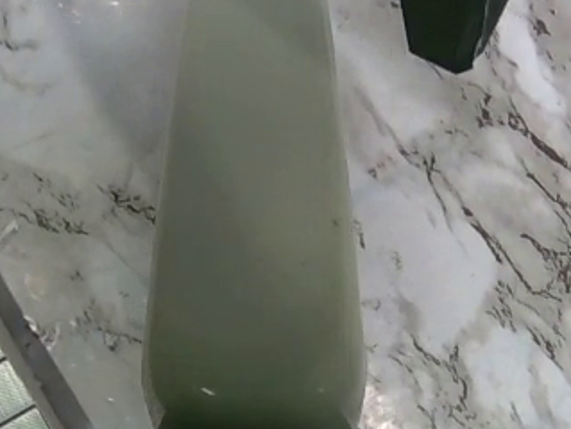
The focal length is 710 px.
### Let me know the depth of pixel (464, 281).
0.175 meters

### What distance separates pixel (49, 72) from the camera?
0.175 meters

### How much distance lies between pixel (272, 140) and pixel (197, 154), point to point?
0.012 meters

### How far away does pixel (49, 27) sit from the point where this was shot?
0.177 meters

### I want to know how far pixel (478, 263) is from the camera.
0.176 meters

### How far away does pixel (197, 154) sit from the point where this was shot?
0.106 meters

### Work out how far pixel (272, 140) is from the camera's viewpoint.
0.109 meters

